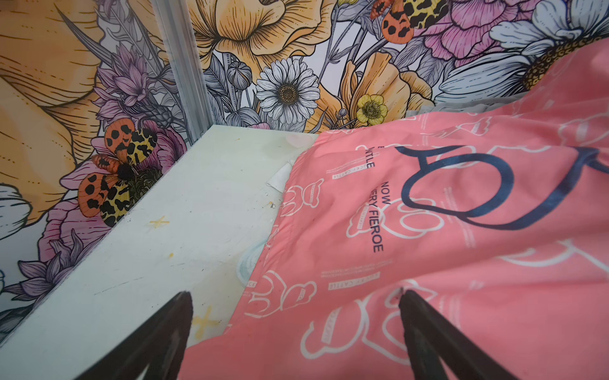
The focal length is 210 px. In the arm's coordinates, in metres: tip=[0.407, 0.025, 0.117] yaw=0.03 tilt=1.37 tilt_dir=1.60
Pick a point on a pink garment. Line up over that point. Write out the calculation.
Pink garment: at (506, 264)
Where the gripper would land: (293, 375)
Error right in the picture: about 0.098 m
Error up in the picture: about 0.013 m
Picture right, in the arm's axes = (cos(yaw), sin(yaw)) = (cos(0.03), sin(0.03)) = (1.000, 0.030)
Picture up, in the arm's axes = (-sin(yaw), cos(yaw)) = (-0.030, 1.000)
Move = error right * picture right + error up * picture up = 0.098 * (1.000, 0.030) + 0.013 * (-0.030, 1.000) = (0.098, 0.016) m
Goal = tip + move = (0.407, 0.025) + (0.098, 0.016) = (0.505, 0.041) m
Length of the move = sqrt(0.098^2 + 0.016^2) = 0.099 m
Already lined up (within 0.02 m)? 0.099 >= 0.02, so no
